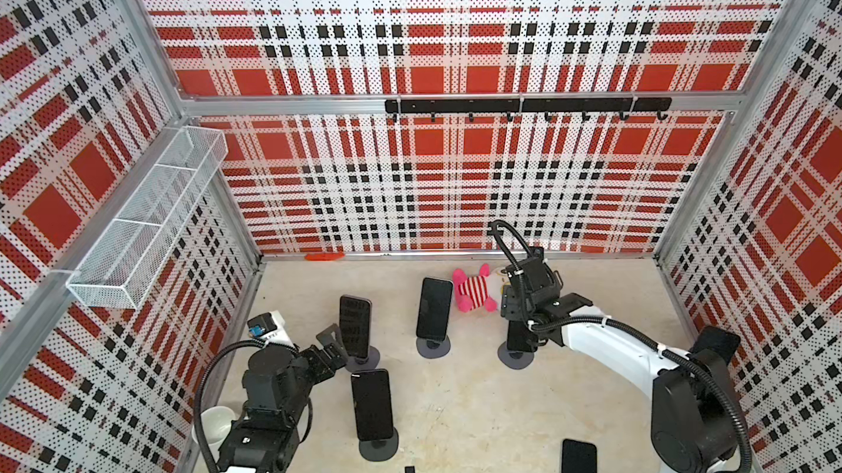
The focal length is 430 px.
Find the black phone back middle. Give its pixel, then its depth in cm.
(432, 320), 96.4 cm
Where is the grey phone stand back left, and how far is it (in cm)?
(371, 363), 101.3 cm
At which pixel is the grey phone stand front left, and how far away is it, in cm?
(371, 449), 88.3 cm
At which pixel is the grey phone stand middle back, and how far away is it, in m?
(427, 348), 1.038 m
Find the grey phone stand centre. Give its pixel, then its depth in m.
(516, 360), 1.018 m
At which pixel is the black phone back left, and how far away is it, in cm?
(356, 312), 92.4 cm
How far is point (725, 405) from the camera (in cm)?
45.0
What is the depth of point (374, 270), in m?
1.21
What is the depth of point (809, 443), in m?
0.79
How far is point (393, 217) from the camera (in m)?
1.20
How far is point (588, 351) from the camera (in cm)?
62.8
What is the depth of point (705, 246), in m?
1.08
